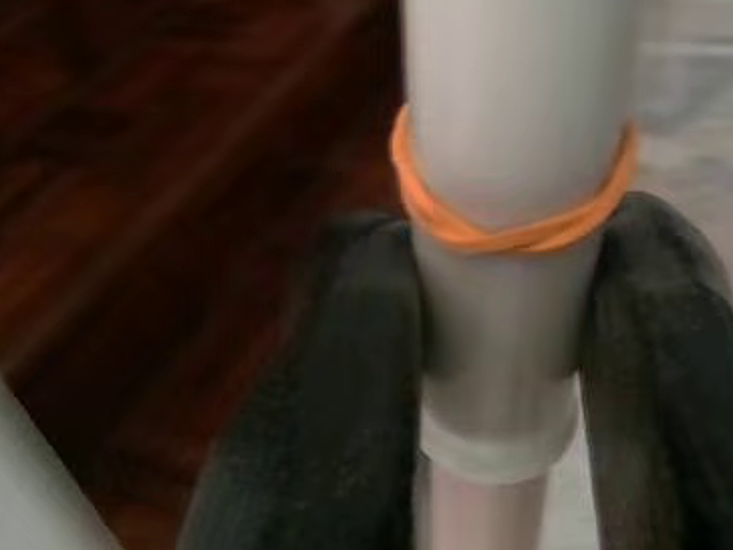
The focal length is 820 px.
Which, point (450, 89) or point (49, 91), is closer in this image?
point (450, 89)

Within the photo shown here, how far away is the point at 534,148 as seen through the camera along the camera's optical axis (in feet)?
0.218

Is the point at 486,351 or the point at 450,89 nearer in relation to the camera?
the point at 450,89

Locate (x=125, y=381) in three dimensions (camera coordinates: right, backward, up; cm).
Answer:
(-22.7, -81.6, -10.0)

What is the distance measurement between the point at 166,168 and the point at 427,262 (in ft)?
2.599

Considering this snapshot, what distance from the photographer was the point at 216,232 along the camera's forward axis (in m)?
0.864

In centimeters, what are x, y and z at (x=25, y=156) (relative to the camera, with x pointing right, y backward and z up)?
(-35.3, -87.8, 12.5)

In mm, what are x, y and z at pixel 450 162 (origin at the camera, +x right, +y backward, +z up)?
(7, -70, 10)

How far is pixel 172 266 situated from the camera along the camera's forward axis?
0.825 meters

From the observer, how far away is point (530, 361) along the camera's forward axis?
0.293 feet

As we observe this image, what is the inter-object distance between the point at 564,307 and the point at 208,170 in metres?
0.783

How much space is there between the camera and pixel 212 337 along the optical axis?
34.36 inches

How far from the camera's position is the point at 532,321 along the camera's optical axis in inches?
3.27

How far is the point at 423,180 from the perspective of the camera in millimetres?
74

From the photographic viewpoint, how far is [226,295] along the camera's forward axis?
0.899m

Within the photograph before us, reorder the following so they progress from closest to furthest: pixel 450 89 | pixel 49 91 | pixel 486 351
1. pixel 450 89
2. pixel 486 351
3. pixel 49 91

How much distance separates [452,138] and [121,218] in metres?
0.773

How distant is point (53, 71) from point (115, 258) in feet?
0.896

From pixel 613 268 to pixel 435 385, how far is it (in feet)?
0.080

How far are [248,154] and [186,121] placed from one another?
0.075 meters

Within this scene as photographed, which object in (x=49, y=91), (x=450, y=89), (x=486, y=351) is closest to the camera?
(x=450, y=89)

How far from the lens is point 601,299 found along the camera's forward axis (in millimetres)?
85
